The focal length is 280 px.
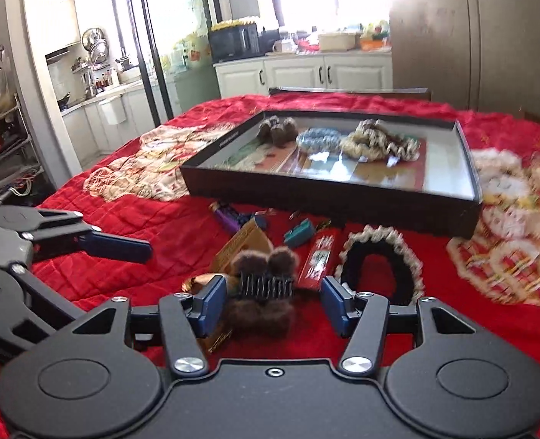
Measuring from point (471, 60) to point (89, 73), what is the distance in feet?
13.563

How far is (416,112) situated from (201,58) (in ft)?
6.942

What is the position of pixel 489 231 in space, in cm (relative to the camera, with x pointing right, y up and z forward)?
(20.5, -1.3, 21.0)

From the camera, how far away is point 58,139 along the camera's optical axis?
1.147 metres

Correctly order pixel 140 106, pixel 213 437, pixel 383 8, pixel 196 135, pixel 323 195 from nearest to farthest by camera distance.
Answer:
pixel 213 437, pixel 323 195, pixel 196 135, pixel 383 8, pixel 140 106

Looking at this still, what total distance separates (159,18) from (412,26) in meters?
1.748

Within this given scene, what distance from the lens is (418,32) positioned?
0.972 m

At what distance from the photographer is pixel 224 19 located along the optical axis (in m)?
2.023

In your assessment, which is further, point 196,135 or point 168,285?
point 196,135

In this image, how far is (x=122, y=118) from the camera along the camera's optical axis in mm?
2576

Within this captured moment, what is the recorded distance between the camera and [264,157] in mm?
389

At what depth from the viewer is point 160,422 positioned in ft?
0.126

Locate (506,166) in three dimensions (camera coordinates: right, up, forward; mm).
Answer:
(317, 68, 280)

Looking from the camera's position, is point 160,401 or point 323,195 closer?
point 160,401

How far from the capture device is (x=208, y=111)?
684mm

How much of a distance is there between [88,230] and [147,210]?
0.155 metres

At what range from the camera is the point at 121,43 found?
2.851 meters

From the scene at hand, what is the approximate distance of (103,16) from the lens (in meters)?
2.649

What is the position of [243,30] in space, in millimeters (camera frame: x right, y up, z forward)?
(-196, 1349, 1720)

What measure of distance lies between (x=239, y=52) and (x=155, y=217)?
198.5 centimetres

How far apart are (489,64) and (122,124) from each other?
3196 millimetres

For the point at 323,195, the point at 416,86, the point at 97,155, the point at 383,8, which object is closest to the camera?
the point at 323,195
